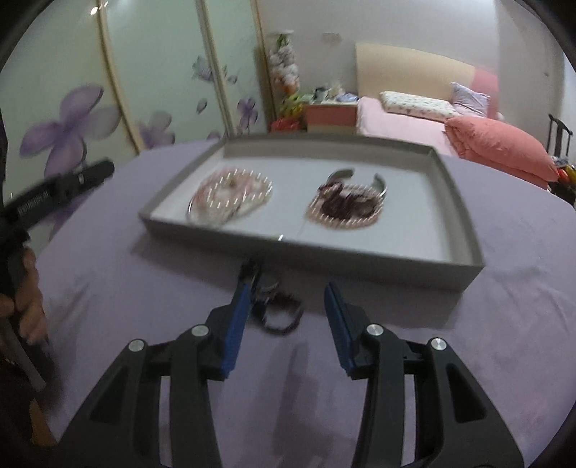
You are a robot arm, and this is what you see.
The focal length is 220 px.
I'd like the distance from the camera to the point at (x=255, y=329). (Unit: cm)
14.1
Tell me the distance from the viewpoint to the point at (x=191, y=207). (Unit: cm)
24.9
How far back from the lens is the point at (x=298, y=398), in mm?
105
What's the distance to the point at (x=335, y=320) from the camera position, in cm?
9.1
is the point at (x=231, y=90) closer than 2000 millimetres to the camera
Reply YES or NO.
YES.
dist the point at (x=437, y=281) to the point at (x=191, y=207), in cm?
26.1
